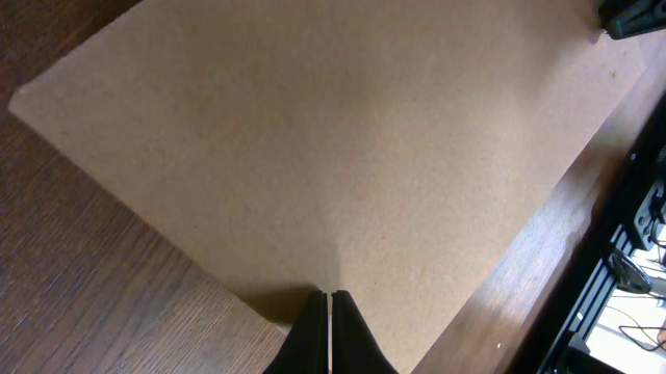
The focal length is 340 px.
A string stretched from the spot at pixel (616, 166) to the spot at pixel (112, 141) would measure 0.468 m.
When the spot at pixel (112, 141) and the spot at pixel (112, 235) are compared by camera distance, the farther is the spot at pixel (112, 235).
From the lens, the spot at pixel (49, 355) is about 0.155 m away.
The Euclidean distance from the spot at pixel (112, 235) to the spot at pixel (374, 168) measures 0.131 m.
In the comparison between the spot at pixel (165, 50) and the spot at pixel (616, 166), the closer to the camera is the spot at pixel (165, 50).
A straight line from the spot at pixel (165, 50) to the spot at pixel (49, 355) would be 0.158 m long.
